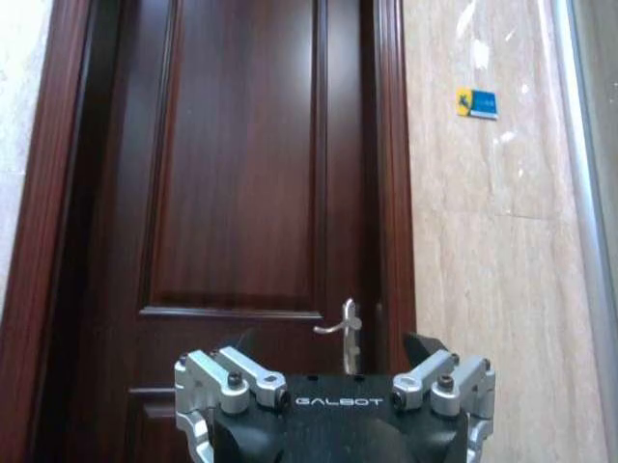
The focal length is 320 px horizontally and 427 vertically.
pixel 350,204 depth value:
865mm
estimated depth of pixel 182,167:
826mm
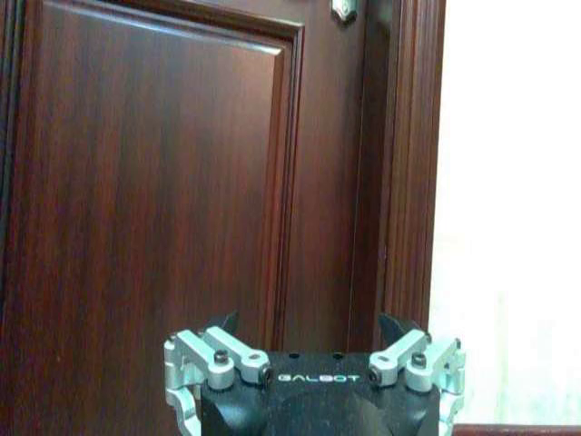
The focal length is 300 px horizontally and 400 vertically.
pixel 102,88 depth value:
464mm
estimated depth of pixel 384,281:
436mm
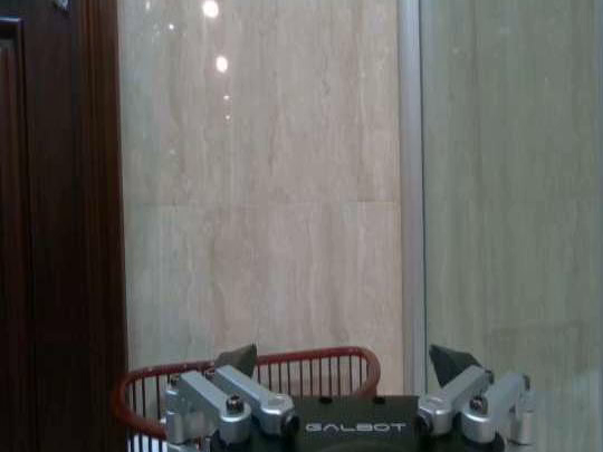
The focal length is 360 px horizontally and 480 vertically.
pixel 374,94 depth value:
675mm
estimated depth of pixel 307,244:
655mm
